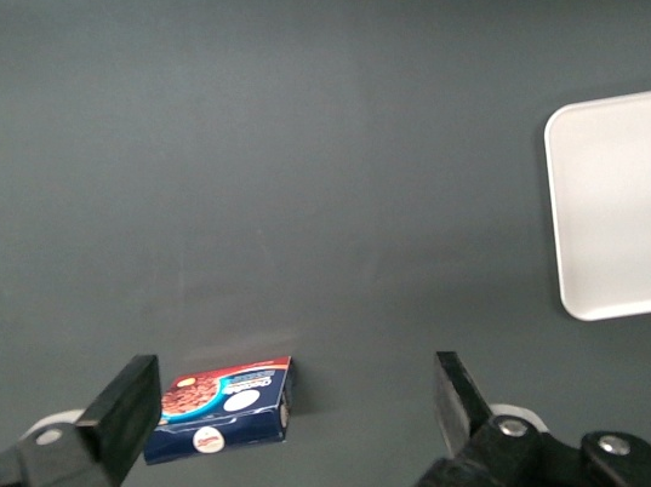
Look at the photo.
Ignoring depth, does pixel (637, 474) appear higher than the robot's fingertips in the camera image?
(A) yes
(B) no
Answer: (B)
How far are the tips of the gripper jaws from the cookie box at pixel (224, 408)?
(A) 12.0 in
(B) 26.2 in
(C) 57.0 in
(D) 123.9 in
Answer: (A)
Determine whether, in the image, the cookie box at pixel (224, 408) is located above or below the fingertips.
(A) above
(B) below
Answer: (B)
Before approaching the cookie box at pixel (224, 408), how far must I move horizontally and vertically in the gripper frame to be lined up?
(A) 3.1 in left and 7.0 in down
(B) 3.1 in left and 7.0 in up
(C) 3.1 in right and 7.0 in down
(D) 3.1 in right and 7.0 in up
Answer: (A)
